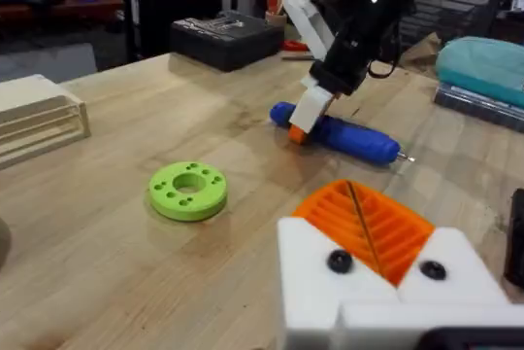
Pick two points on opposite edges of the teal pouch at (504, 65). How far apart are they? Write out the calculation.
Actual size ~ 12.1 cm
Edge pixels: (494, 97), (512, 44)
Size in pixels = sqrt((512 - 494)**2 + (97 - 44)**2) = 56 px
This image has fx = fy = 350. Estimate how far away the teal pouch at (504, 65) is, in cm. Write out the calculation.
Depth = focal length * actual size / size in pixels = 350 * 12.1 / 56 = 75.6 cm
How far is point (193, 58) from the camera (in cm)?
76.2
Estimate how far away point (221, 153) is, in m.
0.50
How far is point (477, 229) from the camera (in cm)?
44.3
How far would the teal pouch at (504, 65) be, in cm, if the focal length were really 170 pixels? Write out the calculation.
Depth = focal length * actual size / size in pixels = 170 * 12.1 / 56 = 36.7 cm
